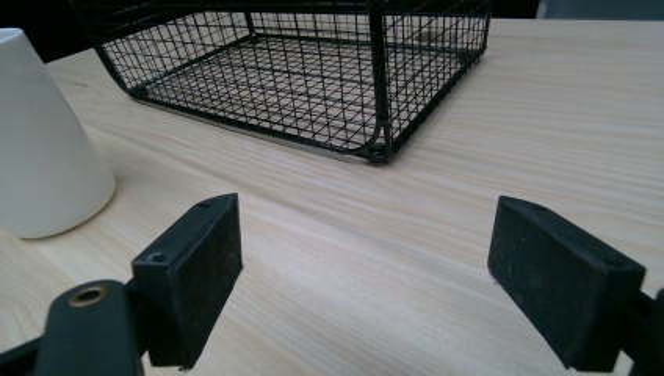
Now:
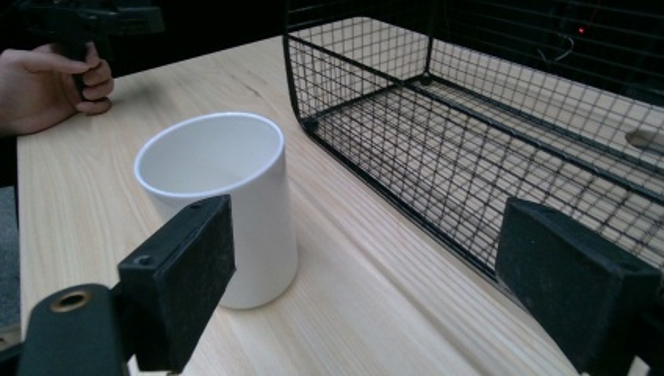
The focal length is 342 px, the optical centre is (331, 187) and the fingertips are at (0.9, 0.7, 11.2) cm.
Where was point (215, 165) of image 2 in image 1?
out of view
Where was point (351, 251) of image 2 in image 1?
[174, 165]
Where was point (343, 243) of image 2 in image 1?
[167, 162]
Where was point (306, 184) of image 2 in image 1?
[132, 134]
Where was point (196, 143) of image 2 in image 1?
out of view
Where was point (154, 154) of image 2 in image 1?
out of view
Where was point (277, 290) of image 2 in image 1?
[92, 211]
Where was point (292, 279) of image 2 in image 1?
[109, 199]
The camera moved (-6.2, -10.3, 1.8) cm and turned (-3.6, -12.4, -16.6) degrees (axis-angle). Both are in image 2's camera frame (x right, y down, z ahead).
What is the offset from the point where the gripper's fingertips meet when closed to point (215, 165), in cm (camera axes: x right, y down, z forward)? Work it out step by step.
Same point in image 1: out of view, so can't triangulate
Estimated depth ≈ 21.1 cm
Right of the camera = (x − centre x) × depth ÷ focal length = (215 − 331) × 21.1 ÷ 342 = -7.2 cm
Down from the camera = (y − centre y) × depth ÷ focal length = (165 − 187) × 21.1 ÷ 342 = -1.4 cm
From the fingertips = (right, down, depth) − fingertips = (-7.2, -1.4, 21.1) − (0.9, 0.7, 11.2) = (-8.1, -2.1, 9.9) cm
Between the fingers? no
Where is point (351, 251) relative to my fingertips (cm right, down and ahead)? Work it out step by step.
Same point in image 1: (174, 165)
Lens distortion: small
Corrected for the turn = (174, 165) rotated by (3.6, 12.4, 16.6) degrees = (269, 115)
Parallax in y = 115 − 251 = -136 px
Pixels from centre = 115 − 187 = -72 px
Depth = (focal length × move down − pixels from centre × move ahead) ÷ parallax = (342 × (-10.3) − (-72) × 1.8) ÷ (-136) = (-3522.6 − (-129.6)) ÷ (-136) = -3393 ÷ (-136) = 24.9 cm
Right of the camera = (x − centre x) × depth ÷ focal length = (351 − 331) × 24.9 ÷ 342 = 1.5 cm
Down from the camera = (y − centre y) × depth ÷ focal length = (251 − 187) × 24.9 ÷ 342 = 4.7 cm
From the fingertips = (right, down, depth) − fingertips = (1.5, 4.7, 24.9) − (0.9, 0.7, 11.2) = (0.6, 4.0, 13.7) cm
Between the fingers? no
